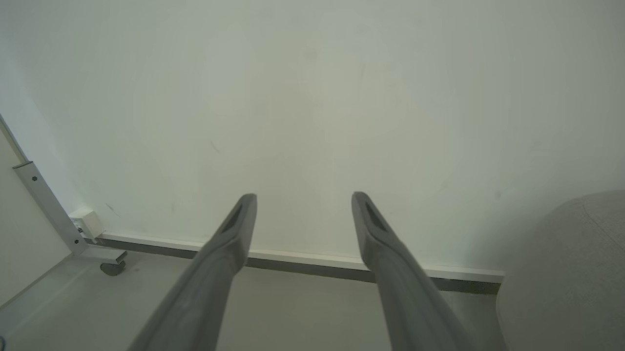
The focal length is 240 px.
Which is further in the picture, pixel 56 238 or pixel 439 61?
pixel 56 238

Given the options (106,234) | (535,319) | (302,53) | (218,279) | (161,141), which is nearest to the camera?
(218,279)

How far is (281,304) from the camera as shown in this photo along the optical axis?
22.09 inches

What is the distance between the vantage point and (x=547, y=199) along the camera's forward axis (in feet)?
1.28

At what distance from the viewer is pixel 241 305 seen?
573 millimetres

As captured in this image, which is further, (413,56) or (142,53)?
(142,53)

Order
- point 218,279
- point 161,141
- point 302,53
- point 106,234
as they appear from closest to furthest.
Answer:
point 218,279, point 302,53, point 161,141, point 106,234

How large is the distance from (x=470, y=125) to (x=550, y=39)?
13.9 centimetres

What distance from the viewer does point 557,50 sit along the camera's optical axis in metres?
0.29

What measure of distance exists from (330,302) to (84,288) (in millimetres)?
705

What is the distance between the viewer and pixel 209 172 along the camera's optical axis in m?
0.55

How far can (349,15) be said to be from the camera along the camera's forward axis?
339mm

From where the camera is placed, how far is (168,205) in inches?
25.05

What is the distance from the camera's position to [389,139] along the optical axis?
41.0 cm

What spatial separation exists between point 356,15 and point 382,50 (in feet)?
0.20

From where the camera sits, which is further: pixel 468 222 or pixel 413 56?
pixel 468 222

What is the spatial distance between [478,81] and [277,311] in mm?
589

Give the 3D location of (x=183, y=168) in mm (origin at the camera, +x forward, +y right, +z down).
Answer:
(560, -299, -12)

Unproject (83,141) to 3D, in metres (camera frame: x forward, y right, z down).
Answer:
(0.599, -0.587, -0.084)

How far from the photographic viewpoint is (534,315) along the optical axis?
0.906ft

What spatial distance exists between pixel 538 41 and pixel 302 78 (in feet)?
1.08

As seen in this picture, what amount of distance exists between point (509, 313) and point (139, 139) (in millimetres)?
776

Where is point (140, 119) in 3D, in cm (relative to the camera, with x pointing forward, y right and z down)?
(52.4, -37.9, -12.2)
